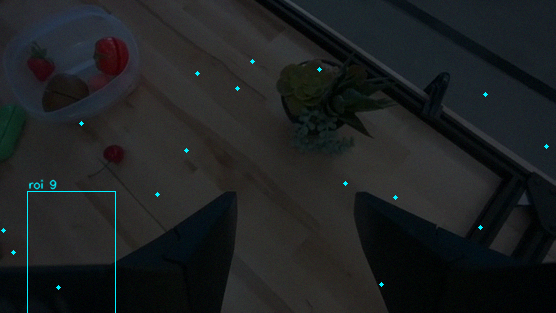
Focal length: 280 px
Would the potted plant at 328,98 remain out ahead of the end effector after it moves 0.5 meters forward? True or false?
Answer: false
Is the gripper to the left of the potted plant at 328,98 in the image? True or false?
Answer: true
